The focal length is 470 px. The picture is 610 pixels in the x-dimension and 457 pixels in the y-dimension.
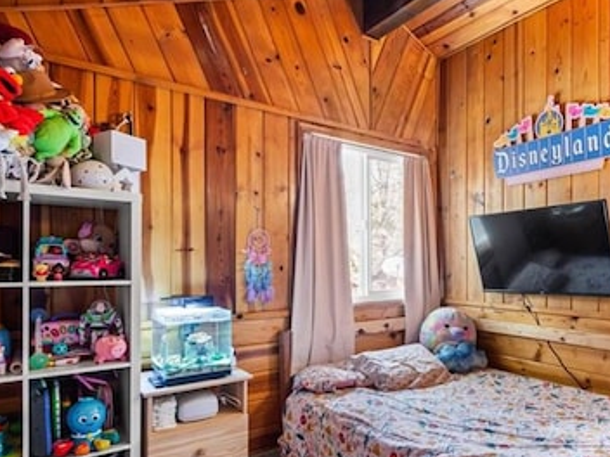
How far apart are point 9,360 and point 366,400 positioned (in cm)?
160

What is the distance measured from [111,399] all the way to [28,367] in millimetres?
380

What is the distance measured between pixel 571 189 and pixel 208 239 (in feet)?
7.52

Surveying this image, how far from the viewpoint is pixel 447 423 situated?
2.11m

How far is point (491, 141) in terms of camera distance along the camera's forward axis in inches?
135

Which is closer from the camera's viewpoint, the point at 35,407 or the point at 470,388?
the point at 35,407

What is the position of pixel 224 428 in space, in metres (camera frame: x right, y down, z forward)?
(-0.38, 1.00, 2.39)

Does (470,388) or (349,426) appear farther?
(470,388)

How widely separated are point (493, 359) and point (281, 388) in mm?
1565

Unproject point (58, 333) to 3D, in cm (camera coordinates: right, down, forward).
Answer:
(-103, 46, 225)

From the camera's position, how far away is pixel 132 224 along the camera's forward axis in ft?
7.52

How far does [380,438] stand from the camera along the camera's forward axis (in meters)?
2.03

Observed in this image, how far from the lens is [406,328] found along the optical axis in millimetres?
3499

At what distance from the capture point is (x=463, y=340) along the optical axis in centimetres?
320

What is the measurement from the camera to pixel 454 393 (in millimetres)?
2602

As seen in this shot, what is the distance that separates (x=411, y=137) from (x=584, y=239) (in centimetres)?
165

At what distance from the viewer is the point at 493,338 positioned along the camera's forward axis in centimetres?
328

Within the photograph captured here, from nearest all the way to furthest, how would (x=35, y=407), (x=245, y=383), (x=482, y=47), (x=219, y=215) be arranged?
1. (x=35, y=407)
2. (x=245, y=383)
3. (x=219, y=215)
4. (x=482, y=47)

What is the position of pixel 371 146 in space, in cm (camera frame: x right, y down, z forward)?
(52, -60, 352)

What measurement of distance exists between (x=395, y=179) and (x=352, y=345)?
4.44 feet

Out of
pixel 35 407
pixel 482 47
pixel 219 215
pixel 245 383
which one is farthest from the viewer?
pixel 482 47

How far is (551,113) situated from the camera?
297 cm

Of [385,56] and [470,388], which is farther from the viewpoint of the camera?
[385,56]
